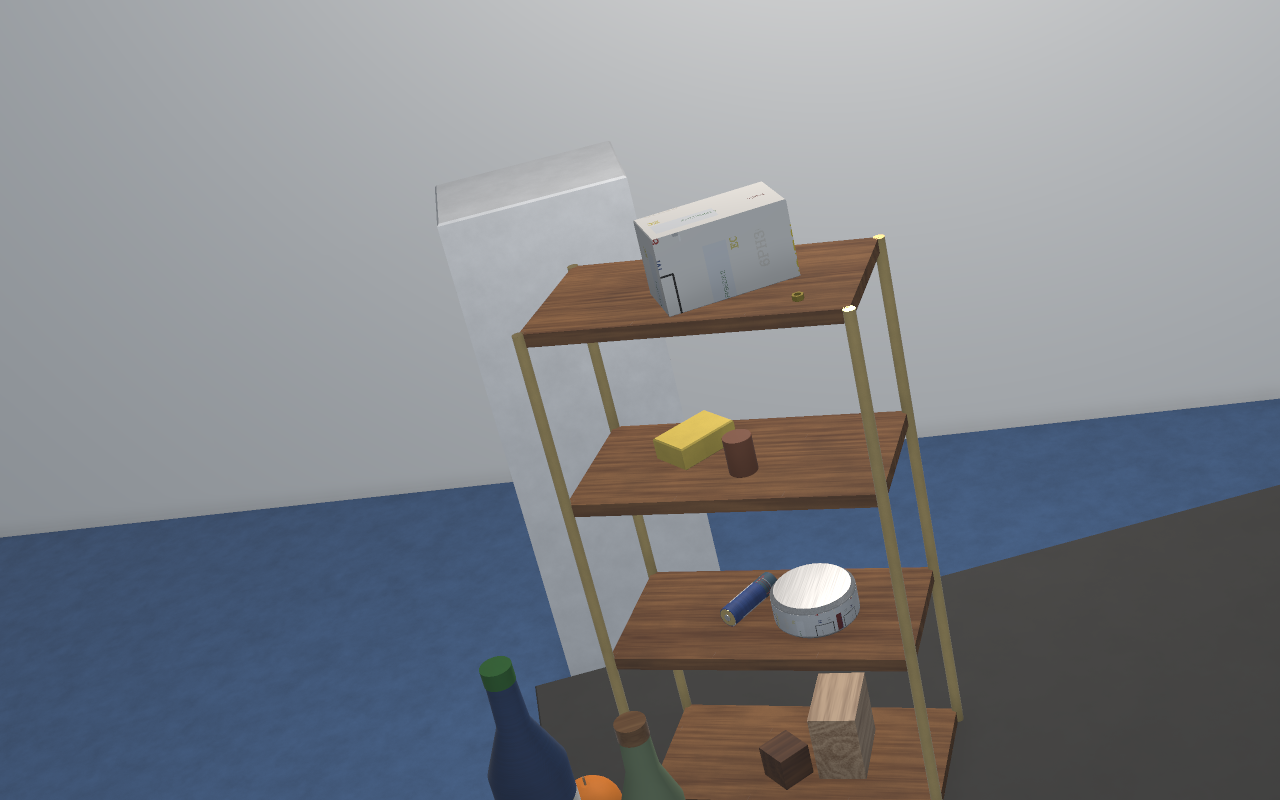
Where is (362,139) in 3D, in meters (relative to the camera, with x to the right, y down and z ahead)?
(-0.673, -0.631, 3.740)

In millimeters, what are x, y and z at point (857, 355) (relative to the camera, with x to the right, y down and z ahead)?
(181, -37, 1285)

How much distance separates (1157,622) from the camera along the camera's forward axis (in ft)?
5.59

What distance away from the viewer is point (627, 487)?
1462mm

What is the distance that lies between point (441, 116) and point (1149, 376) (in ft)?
5.89

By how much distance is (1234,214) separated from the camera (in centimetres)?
345.6

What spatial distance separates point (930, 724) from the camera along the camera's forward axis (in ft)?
5.30

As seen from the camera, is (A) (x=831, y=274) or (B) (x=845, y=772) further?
(B) (x=845, y=772)

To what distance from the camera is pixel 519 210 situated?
111.31 inches

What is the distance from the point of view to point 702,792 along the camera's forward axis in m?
1.60

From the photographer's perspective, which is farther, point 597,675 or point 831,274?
point 597,675

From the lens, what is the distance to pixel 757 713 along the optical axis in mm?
1696

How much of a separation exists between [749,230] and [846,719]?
521 mm

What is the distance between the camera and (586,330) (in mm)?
1357

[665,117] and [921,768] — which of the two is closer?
[921,768]

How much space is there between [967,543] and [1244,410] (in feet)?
2.61

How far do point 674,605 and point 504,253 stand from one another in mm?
1383

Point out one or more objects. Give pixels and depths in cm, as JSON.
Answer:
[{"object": "battery", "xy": [748, 599], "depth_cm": 154.2}]
